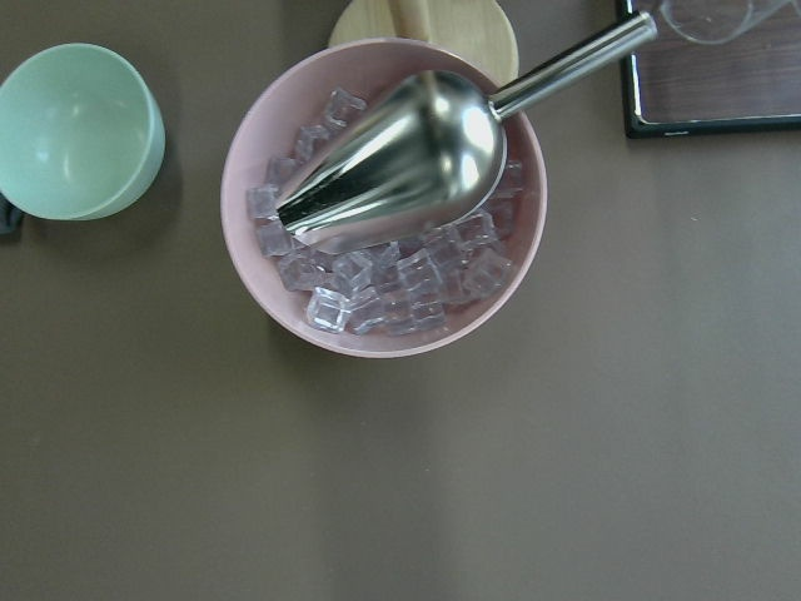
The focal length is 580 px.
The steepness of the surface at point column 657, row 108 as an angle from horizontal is 3 deg.
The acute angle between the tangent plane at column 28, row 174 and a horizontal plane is 63 deg.
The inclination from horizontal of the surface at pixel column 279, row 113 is 76 deg.
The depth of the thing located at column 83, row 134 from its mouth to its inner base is 5 cm.
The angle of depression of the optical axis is 81 deg.
